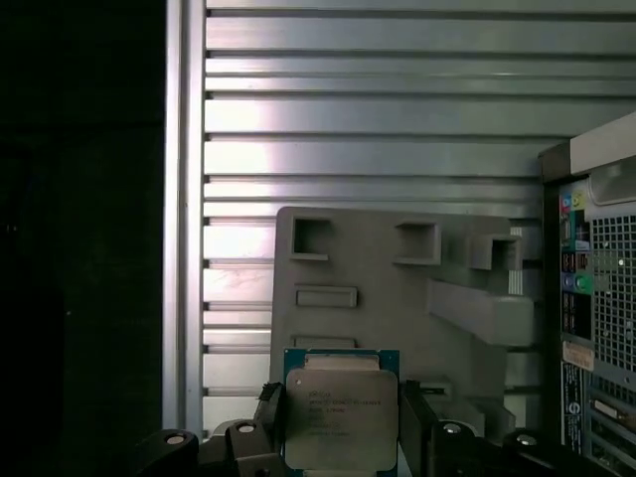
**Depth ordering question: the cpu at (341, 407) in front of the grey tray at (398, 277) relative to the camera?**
yes

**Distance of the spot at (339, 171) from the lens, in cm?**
37.3cm

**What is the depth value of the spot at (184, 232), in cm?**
37.0cm

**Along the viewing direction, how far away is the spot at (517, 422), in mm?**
370mm

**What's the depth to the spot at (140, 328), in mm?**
1180mm

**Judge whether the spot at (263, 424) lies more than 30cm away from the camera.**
no

